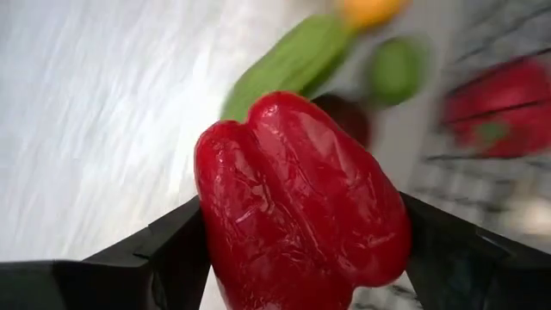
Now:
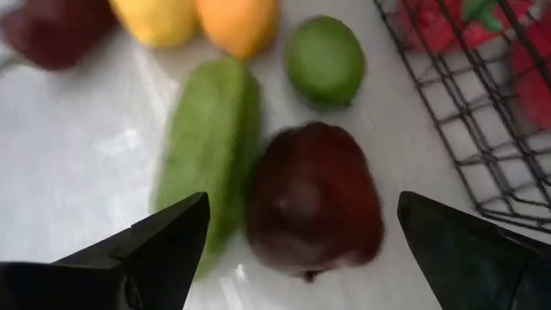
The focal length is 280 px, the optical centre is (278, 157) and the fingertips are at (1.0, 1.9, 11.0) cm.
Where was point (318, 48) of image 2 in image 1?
[394, 64]
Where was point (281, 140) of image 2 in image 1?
[328, 100]
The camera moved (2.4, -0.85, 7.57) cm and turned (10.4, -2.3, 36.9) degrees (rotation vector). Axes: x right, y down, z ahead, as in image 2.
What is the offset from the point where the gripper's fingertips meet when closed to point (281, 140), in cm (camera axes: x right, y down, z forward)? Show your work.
In image 1: (328, 100)
Lens distortion: small
Without the rotation = (328, 100) rotated by (-10.4, 2.3, -36.9) degrees = (310, 127)
Shift in x = 310 - 281 = 29 px
Pixels from centre = 310 - 278 = 32 px
Depth = (focal length * move right - pixels from centre * move ahead) / shift = (280 * 2.4 - 32 * 7.57) / 29 = (672 - 242.24) / 29 = 429.76 / 29 = 14.8 cm
Right of the camera = (x - centre x) * depth / focal length = (281 - 278) * 14.8 / 280 = 0.2 cm
Down from the camera = (y - centre y) * depth / focal length = (140 - 157) * 14.8 / 280 = -0.9 cm
From the fingertips = (right, down, depth) - fingertips = (0.2, -0.9, 14.8) - (1.0, 1.9, 11.0) = (-0.8, -2.8, 3.8) cm
Between the fingers? no
